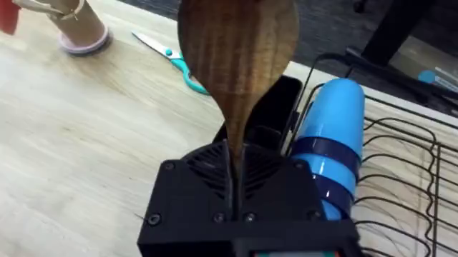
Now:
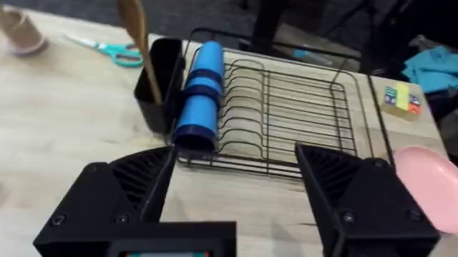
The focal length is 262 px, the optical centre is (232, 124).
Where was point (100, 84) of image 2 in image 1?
[158, 113]
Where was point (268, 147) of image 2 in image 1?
out of view
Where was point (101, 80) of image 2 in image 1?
[162, 107]
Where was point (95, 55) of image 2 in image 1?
[164, 65]
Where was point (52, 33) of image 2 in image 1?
[120, 27]
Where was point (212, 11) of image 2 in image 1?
[319, 11]
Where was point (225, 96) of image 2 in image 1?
hidden
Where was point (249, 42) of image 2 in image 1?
[359, 54]
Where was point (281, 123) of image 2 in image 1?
out of view
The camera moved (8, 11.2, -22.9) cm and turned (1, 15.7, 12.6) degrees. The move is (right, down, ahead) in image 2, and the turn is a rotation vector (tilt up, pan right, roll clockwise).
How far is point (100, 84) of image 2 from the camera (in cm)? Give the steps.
In image 1: (158, 113)
Lens distortion: small
Without the rotation = (158, 113) rotated by (-1, -15.7, -12.6) degrees = (72, 144)
Parallax in y = 144 - 84 = 60 px
Pixels from centre = 144 - 124 = 20 px
Depth = (focal length × move down - pixels from centre × move ahead) / parallax = (262 × 11.2 - 20 × (-22.9)) / 60 = (2934.4 - (-458)) / 60 = 3392.4 / 60 = 56.5 cm
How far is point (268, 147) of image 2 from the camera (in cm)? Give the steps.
In image 1: out of view, so can't triangulate
Depth ≈ 54.7 cm
